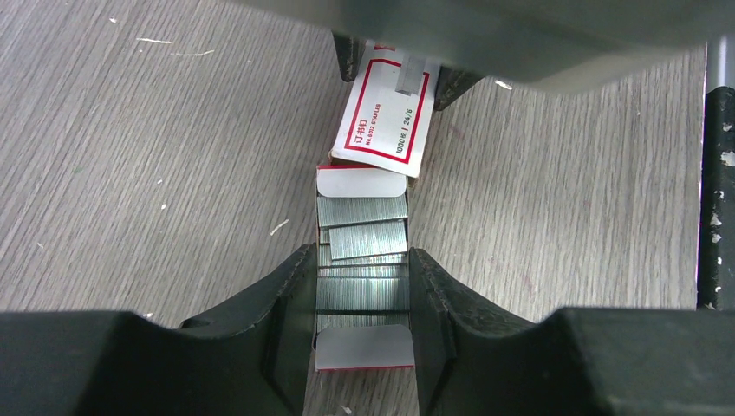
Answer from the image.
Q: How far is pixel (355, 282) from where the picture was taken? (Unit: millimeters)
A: 138 mm
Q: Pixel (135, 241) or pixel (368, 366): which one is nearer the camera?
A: pixel (368, 366)
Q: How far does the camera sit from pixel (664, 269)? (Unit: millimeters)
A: 157 mm
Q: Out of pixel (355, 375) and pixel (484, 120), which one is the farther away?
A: pixel (484, 120)
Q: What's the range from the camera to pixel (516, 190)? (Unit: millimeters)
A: 165 mm
